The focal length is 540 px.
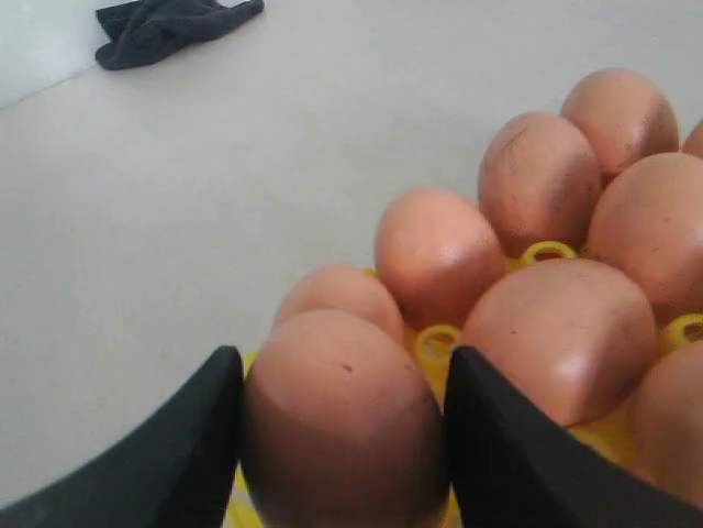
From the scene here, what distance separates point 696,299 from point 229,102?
0.423m

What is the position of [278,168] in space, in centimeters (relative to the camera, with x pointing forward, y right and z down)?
(37.6, -5.0, -5.0)

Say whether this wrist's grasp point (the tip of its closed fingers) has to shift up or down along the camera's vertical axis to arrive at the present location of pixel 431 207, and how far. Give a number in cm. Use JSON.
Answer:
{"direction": "up", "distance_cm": 4.3}

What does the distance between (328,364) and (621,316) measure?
81 millimetres

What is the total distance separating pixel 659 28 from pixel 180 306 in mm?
377

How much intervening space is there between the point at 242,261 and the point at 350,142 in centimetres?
12.5

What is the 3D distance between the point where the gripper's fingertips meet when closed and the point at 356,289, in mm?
48

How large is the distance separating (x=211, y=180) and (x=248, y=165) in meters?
0.029

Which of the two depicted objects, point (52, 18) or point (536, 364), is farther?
point (52, 18)

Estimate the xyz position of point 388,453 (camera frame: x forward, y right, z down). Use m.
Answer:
(0.090, 0.006, 0.035)

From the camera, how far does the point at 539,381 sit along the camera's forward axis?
13.2cm

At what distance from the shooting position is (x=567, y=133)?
0.194 m

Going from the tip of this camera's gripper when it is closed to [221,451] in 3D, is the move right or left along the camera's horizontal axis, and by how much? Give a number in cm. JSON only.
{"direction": "left", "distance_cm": 2.3}

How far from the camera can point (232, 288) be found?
0.288m

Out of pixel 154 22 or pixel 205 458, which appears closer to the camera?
pixel 205 458

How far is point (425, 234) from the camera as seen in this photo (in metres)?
0.173

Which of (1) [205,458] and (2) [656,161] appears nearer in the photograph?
(1) [205,458]

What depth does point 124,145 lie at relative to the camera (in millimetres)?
476

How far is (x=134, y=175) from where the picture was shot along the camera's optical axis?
16.68 inches

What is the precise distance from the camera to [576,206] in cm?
19.1

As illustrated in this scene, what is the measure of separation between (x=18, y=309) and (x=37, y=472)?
0.424 ft

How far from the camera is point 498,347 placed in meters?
0.139

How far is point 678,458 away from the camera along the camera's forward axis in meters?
0.114

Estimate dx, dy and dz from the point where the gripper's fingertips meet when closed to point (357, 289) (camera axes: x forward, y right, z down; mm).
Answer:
(45, 3, -17)

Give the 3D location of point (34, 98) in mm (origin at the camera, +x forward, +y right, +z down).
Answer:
(659, -380, -171)

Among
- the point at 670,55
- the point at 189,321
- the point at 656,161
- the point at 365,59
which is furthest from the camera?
the point at 365,59

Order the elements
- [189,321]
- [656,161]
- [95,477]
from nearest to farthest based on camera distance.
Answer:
[95,477]
[656,161]
[189,321]
